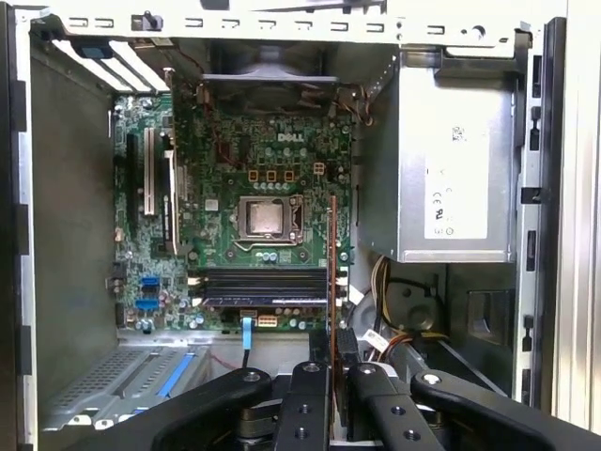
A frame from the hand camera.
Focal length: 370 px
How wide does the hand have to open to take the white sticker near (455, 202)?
4.2 centimetres

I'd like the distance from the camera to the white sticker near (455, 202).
24.7 centimetres

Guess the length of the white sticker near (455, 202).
7.5 centimetres

